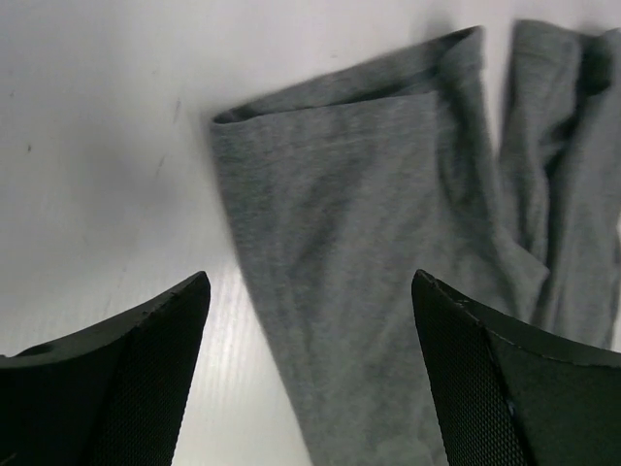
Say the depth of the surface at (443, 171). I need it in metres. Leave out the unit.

0.228

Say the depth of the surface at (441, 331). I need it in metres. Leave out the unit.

0.112

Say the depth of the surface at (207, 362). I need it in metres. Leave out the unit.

0.174

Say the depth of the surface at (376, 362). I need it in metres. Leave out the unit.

0.227

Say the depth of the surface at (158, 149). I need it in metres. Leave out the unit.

0.146

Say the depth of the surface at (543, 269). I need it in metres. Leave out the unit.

0.291

